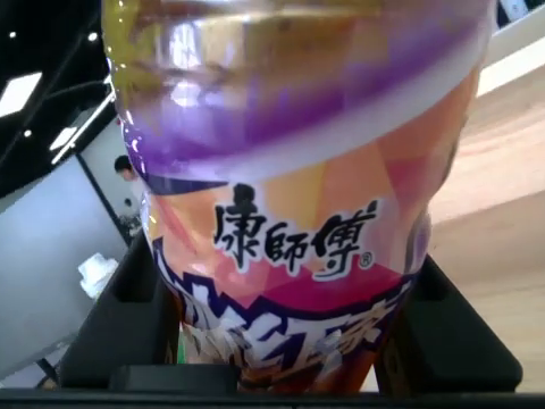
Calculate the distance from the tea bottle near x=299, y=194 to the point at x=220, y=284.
around 0.9 inches

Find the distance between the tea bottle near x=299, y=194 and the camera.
around 2.3 inches

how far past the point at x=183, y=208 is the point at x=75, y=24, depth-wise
around 118.0 inches

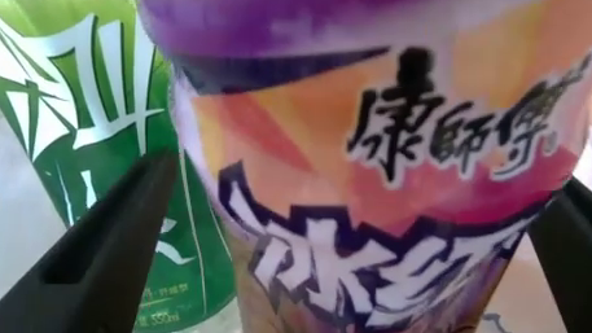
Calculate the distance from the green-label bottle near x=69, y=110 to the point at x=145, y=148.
around 0.8 inches

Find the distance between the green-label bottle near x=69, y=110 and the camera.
around 4.0 inches

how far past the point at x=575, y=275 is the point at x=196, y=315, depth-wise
around 2.6 inches

